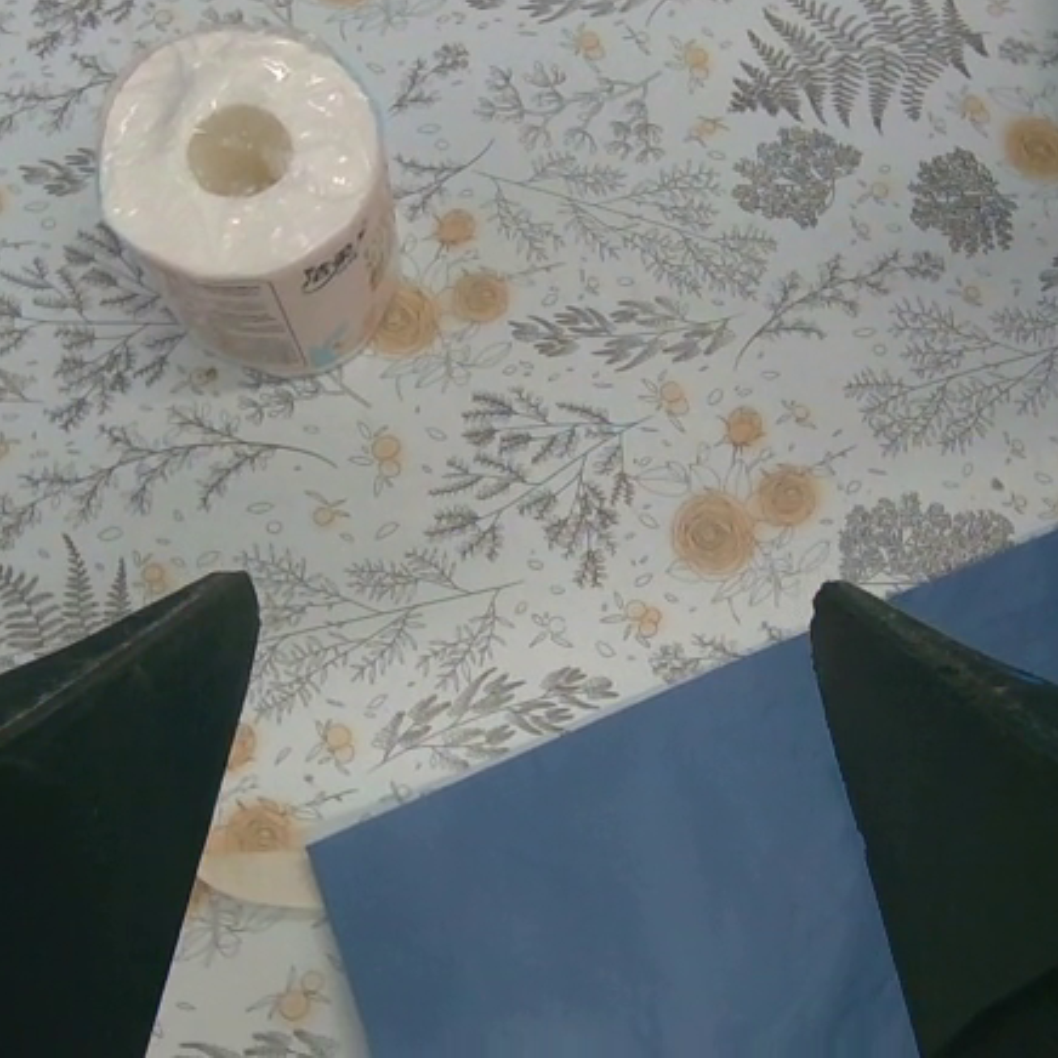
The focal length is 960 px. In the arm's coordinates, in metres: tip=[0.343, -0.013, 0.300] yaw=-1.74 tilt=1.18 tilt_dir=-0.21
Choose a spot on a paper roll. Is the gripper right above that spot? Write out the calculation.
Paper roll: at (243, 158)
Where the gripper would land: (476, 712)
Error right in the image ≈ -0.097 m
Error up in the image ≈ 0.201 m
Image right, in the arm's axes = (cos(yaw), sin(yaw)) = (cos(-1.74), sin(-1.74)) = (-0.168, -0.986)
Image up, in the arm's axes = (-sin(yaw), cos(yaw)) = (0.986, -0.168)
Move = error right · image right + error up · image up = -0.097 · (-0.168, -0.986) + 0.201 · (0.986, -0.168) = (0.214, 0.062) m
Target = tip + move = (0.343, -0.013) + (0.214, 0.062) = (0.557, 0.049) m
Distance to move = √(0.214² + 0.062²) = 0.223 m
Lined up (within 0.02 m)? 0.223 ≥ 0.02, so no
